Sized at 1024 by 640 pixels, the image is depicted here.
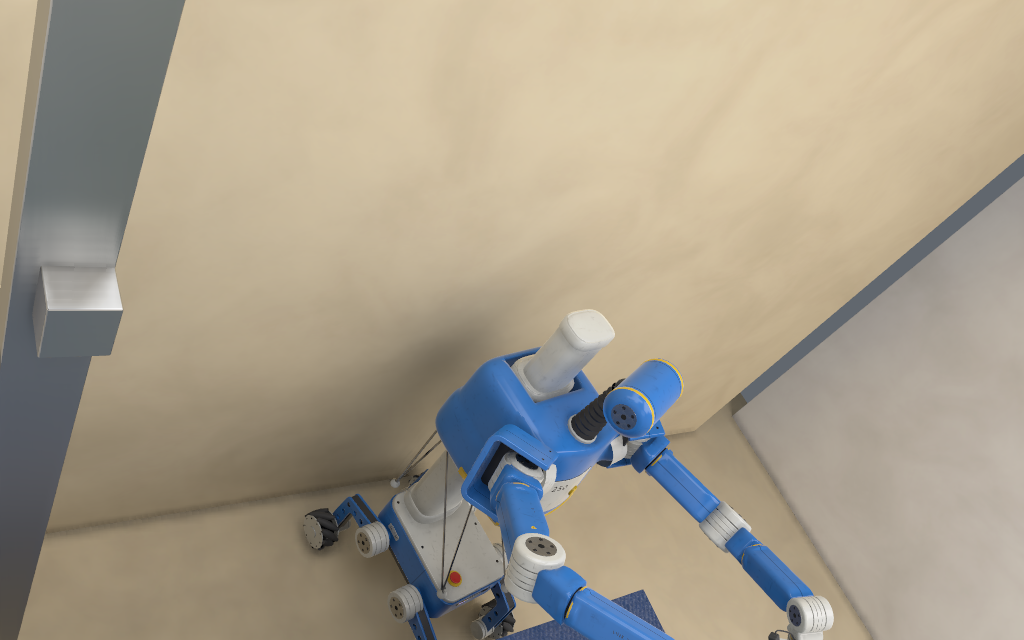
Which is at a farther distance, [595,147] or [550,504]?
[550,504]

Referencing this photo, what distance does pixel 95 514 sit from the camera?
2064 mm

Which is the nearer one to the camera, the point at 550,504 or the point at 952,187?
the point at 550,504

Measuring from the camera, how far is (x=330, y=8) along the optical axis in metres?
1.152

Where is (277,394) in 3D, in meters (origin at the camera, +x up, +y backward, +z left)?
(-0.189, -1.954, 0.595)

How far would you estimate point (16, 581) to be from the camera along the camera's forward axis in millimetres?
1118

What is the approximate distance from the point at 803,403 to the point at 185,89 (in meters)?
3.253

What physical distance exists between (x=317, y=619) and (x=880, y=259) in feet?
7.734

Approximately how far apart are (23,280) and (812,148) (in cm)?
189.7

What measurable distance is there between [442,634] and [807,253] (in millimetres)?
1729

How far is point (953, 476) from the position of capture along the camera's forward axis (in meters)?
3.180

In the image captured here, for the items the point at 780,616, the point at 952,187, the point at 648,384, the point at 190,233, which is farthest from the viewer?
the point at 780,616

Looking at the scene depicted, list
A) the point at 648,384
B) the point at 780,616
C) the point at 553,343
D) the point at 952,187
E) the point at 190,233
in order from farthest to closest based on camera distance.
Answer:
the point at 780,616, the point at 952,187, the point at 553,343, the point at 648,384, the point at 190,233

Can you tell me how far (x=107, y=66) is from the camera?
55.4 centimetres

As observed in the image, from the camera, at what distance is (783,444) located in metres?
3.783

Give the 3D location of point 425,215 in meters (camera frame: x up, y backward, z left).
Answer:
(0.221, -1.626, 0.183)

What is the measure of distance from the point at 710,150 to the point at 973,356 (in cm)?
195.0

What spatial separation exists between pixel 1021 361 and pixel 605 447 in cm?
206.3

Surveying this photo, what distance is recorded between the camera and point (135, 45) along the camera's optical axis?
55.0 cm

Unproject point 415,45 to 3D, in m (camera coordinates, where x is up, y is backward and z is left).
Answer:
(0.452, -1.268, 0.159)

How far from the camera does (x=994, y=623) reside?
3067mm

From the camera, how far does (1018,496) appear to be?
299.8 cm

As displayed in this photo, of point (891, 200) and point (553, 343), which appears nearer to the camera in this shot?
point (553, 343)
